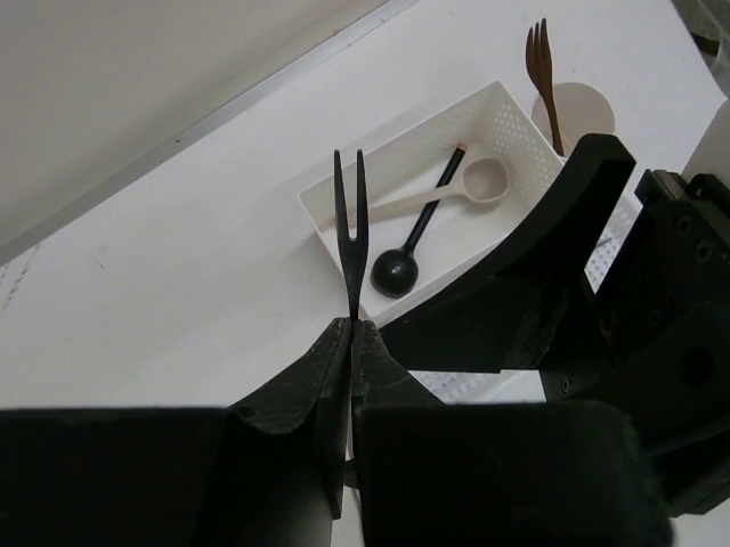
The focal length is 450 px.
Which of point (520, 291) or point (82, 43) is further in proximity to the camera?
point (82, 43)

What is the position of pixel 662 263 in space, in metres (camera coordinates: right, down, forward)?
(0.079, -0.004, 0.119)

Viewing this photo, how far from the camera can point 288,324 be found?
44.5cm

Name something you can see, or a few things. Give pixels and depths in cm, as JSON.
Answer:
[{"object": "cream cup", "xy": [593, 107], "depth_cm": 39.8}, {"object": "deep white box", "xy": [394, 186], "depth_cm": 45.7}, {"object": "brown fork", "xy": [542, 70], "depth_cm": 37.2}, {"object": "dark two-pronged fork", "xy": [355, 258], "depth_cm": 13.6}, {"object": "black spoon", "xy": [399, 268], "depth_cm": 42.3}, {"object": "cream spoon", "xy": [479, 182], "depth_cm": 44.5}]

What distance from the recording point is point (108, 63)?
0.377 meters

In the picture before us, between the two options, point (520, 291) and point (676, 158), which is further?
point (676, 158)

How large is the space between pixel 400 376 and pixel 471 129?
0.396m

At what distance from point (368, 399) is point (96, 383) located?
1.502 ft

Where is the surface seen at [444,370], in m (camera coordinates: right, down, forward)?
(0.032, 0.039, 0.190)

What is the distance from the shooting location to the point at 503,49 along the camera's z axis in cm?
49.0

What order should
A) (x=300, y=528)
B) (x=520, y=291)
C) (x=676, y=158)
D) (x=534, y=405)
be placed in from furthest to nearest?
(x=676, y=158), (x=520, y=291), (x=300, y=528), (x=534, y=405)

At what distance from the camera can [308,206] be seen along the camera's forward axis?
0.388 meters

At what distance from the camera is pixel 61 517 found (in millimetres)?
29

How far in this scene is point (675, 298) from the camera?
11.3 cm

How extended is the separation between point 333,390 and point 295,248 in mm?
381

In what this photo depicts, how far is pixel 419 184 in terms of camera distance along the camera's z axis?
462 millimetres

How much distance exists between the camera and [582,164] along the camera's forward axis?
137 millimetres

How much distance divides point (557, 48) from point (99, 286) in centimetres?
55.4
